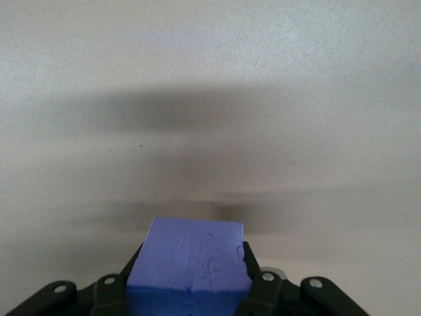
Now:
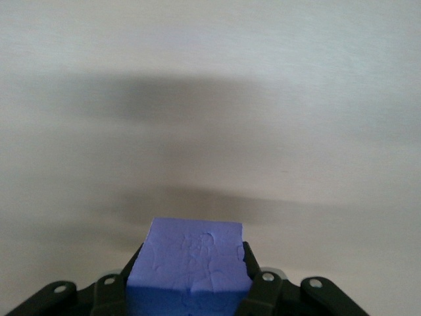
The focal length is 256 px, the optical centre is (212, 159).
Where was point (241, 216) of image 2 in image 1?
[111, 201]
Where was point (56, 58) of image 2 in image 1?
out of view
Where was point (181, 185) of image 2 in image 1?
[45, 179]
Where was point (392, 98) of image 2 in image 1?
[215, 48]
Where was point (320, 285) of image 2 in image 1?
on the gripper
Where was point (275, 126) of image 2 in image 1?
[111, 101]
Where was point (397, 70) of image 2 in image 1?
[210, 17]
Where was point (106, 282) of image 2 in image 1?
on the gripper
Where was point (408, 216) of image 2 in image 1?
[277, 173]
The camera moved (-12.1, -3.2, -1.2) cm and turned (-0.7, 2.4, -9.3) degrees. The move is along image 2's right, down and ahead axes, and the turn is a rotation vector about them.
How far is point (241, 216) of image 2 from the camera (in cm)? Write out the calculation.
In image 1: (111, 201)
Lens distortion: small
Corrected for the turn = (111, 201) rotated by (0.7, -2.4, 9.3) degrees = (93, 181)
Shift in x = 93 - 241 = -148 px
Pixels from centre = 93 - 212 = -119 px
Depth = (focal length * move right - pixels from centre * move ahead) / shift = (256 * (-12.1) - (-119) * (-1.2)) / (-148) = (-3097.6 - 142.8) / (-148) = -3240.4 / (-148) = 21.9 cm
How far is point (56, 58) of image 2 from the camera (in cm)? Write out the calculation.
In image 1: out of view, so can't triangulate
Estimated depth ~ 19.1 cm
